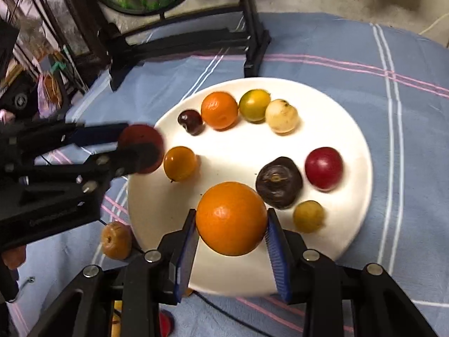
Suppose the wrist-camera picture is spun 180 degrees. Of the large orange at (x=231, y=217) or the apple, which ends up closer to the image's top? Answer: The large orange.
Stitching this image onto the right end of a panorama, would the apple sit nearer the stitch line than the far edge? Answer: Yes.
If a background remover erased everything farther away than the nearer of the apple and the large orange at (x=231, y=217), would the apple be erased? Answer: Yes.
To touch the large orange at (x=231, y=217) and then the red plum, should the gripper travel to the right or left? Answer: Right.
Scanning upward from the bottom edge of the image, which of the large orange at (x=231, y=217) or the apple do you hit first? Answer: The large orange.
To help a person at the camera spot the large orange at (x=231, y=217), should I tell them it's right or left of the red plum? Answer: Left.
